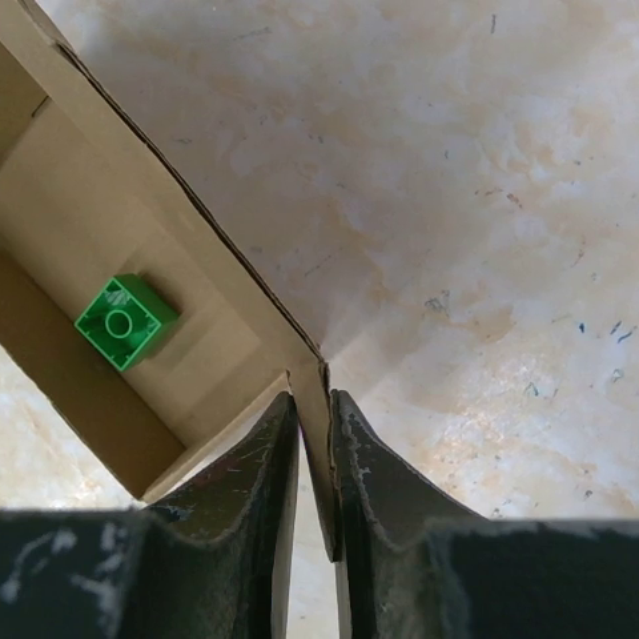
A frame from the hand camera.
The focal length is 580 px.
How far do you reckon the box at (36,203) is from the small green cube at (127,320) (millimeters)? 76 millimeters
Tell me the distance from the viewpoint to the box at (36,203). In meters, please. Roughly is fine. 0.28 meters
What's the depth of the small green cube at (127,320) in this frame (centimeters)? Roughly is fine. 28 centimeters
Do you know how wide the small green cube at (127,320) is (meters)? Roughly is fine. 0.04 meters
